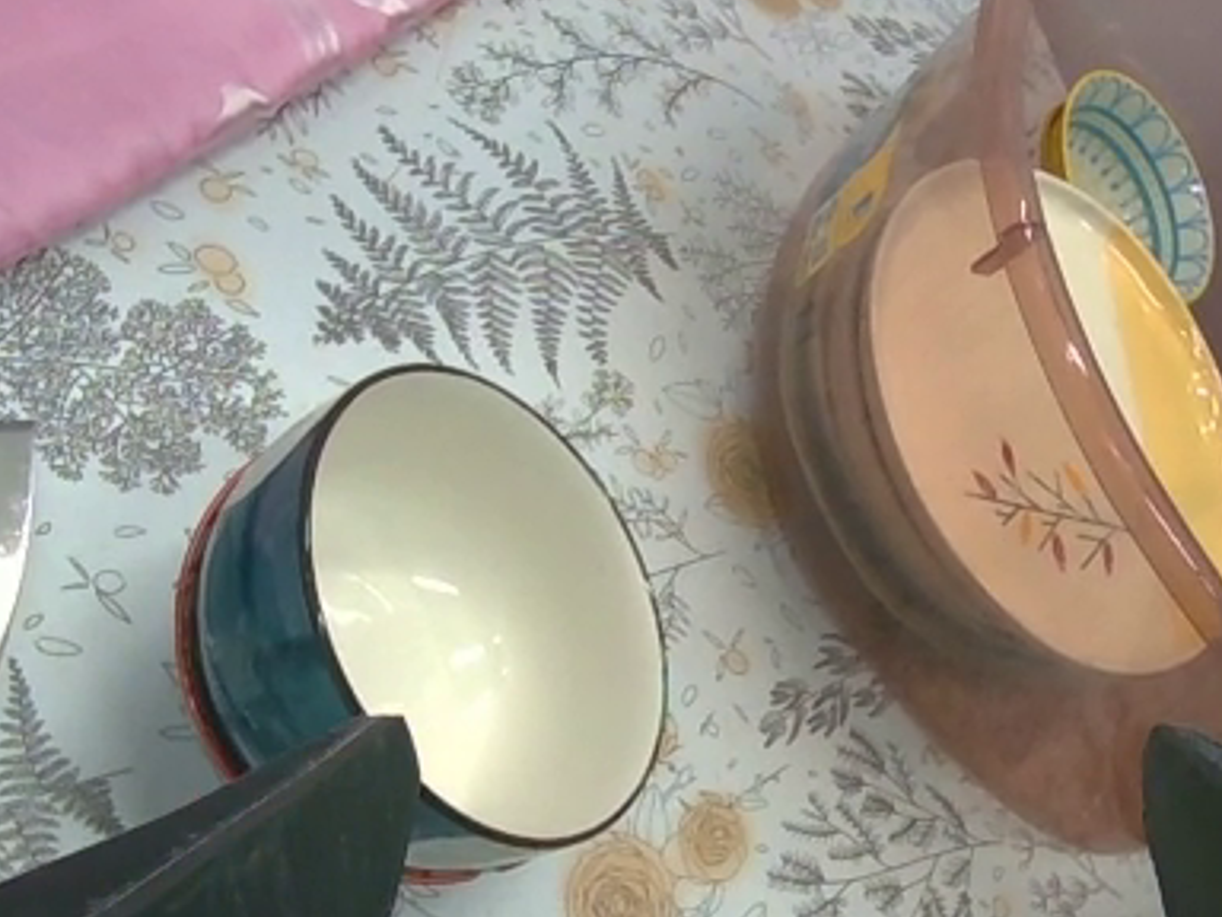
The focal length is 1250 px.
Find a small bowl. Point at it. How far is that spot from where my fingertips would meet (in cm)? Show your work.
Where the fingertips would meet: pixel (775, 755), depth ≈ 14.9 cm
Small bowl: pixel (418, 561), depth ≈ 30.7 cm
Ahead = object depth - fingertip depth = 30.7 - 14.9 = 15.8 cm
Right of the fingertips ≈ -8.9 cm
Down from the fingertips ≈ -2.8 cm
Distance = sqrt(ahead^2 + right^2 + down^2) = sqrt(15.8^2 + (-8.9)^2 + (-2.8)^2) = 18.3 cm
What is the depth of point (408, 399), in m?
0.288
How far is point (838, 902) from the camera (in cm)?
43.3
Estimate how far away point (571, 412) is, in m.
0.425
